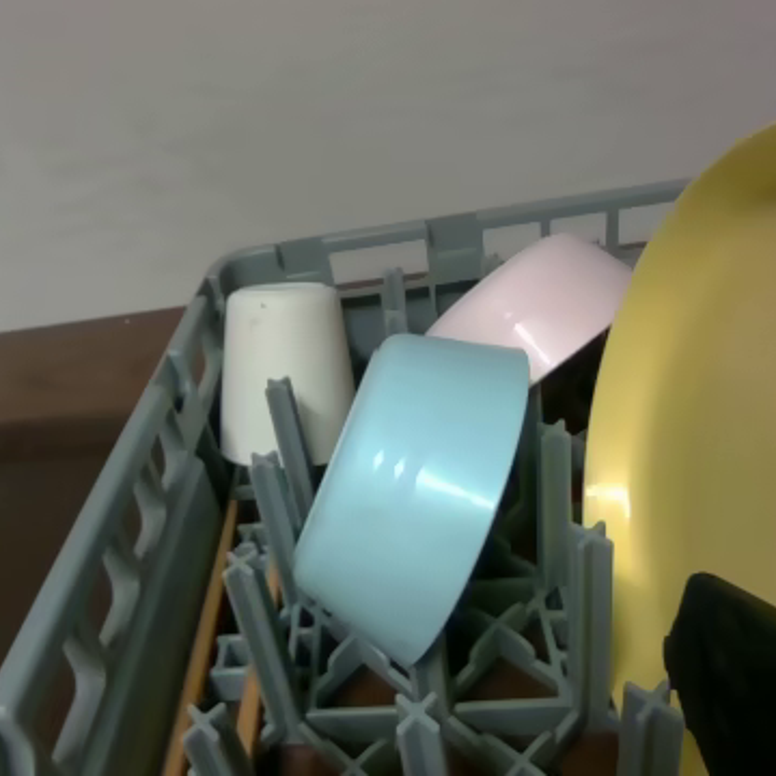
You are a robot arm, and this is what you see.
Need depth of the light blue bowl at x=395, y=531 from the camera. I'd estimate 8.1 inches.
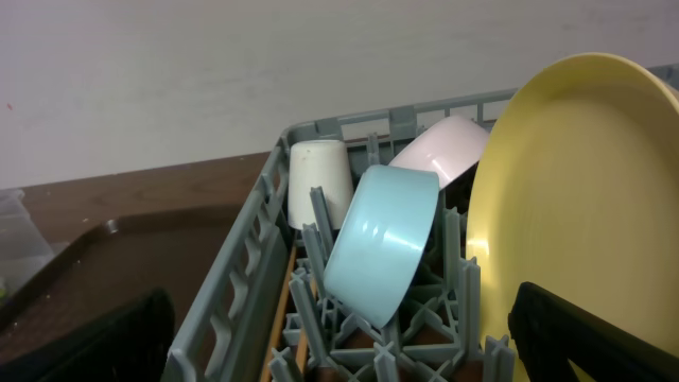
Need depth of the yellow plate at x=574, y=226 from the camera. I'd estimate 7.5 inches.
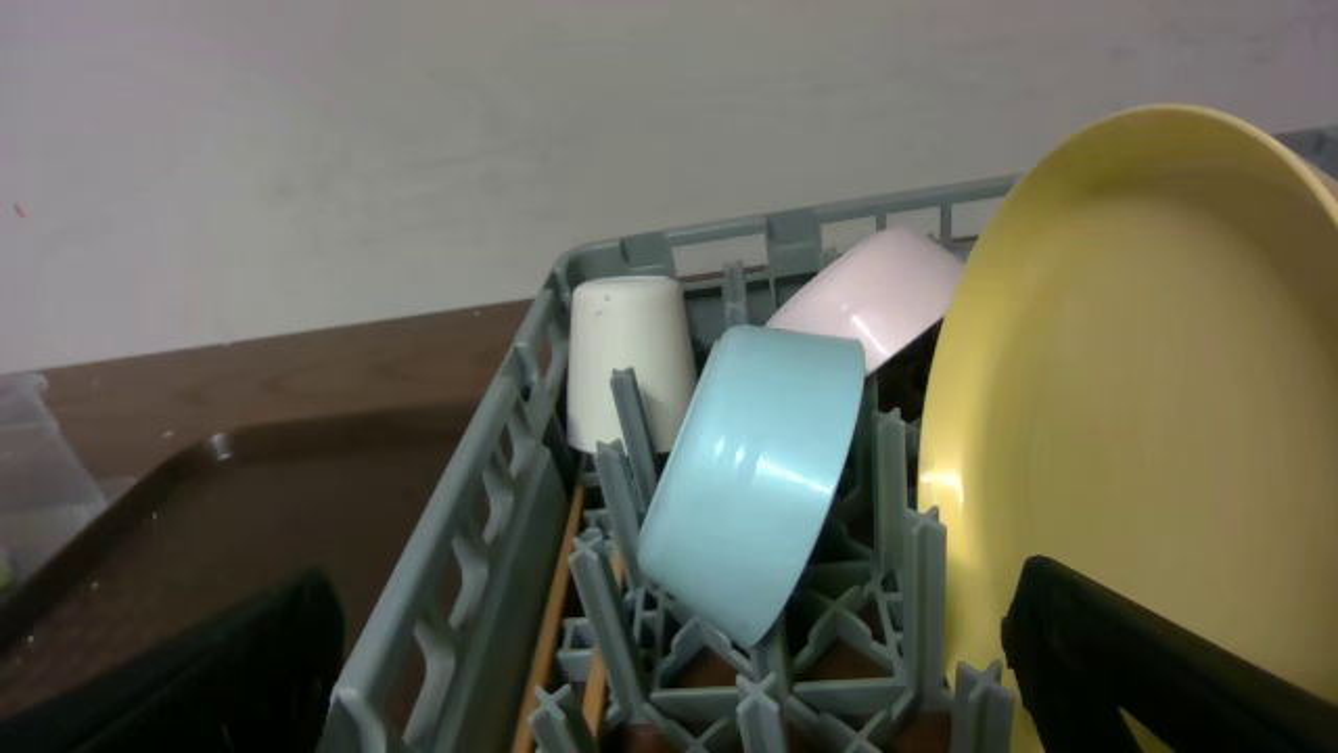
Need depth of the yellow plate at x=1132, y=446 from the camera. I'd estimate 7.5 inches.
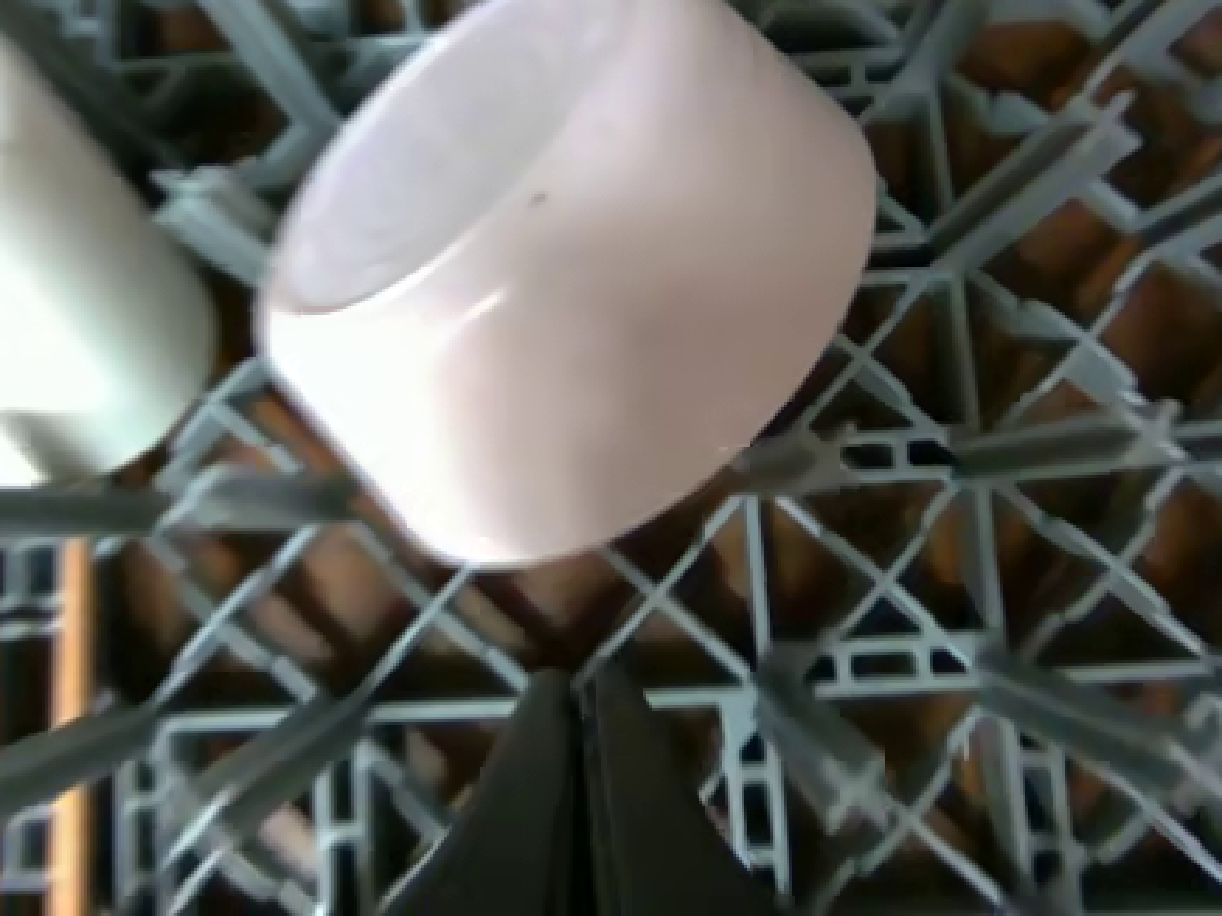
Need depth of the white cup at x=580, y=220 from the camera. I'd estimate 5.0 inches.
